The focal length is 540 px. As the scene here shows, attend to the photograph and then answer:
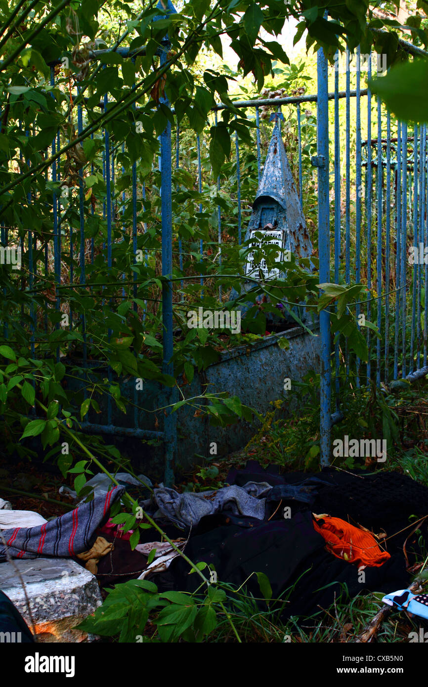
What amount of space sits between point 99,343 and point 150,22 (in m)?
1.40

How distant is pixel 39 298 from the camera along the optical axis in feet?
7.97

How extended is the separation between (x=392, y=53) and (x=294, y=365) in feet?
8.72

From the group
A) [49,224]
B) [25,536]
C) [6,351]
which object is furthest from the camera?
[49,224]

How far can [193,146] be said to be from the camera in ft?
20.5

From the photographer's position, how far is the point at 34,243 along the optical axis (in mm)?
3230

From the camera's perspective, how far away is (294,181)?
484 centimetres

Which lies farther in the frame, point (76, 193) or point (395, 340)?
point (395, 340)

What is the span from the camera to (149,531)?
2.53 meters

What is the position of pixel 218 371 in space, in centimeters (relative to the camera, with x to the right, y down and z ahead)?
(3, 18, 335)

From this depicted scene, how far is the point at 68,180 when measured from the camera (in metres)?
2.78

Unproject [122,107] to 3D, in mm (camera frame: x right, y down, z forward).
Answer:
(-317, -821, 1873)

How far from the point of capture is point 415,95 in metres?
0.25

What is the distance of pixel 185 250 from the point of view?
14.5ft

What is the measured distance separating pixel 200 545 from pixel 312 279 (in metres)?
1.28

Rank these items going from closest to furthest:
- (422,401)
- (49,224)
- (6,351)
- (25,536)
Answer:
(6,351), (25,536), (49,224), (422,401)

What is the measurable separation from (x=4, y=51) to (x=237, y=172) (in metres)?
1.77

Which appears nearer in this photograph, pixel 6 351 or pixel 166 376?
pixel 6 351

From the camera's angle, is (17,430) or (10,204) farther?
(17,430)

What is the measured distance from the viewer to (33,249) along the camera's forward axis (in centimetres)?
321

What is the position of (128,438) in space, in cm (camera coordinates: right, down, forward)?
(-49, 55, 309)

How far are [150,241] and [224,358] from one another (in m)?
0.89

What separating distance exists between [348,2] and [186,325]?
6.21 feet
